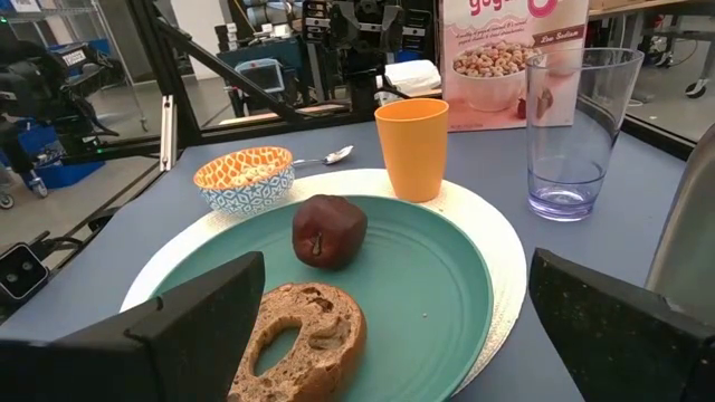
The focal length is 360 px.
Comparing the plate at (396,268) with the surface at (64,117), the nearer to the camera is the plate at (396,268).
In this photo, of the surface at (488,210) and the surface at (516,103), the more distant one is the surface at (516,103).
The Euclidean distance from the plate at (396,268) to the surface at (516,103) measures 38.9 cm.
The range from the camera to the surface at (251,29) is 293.6 cm.
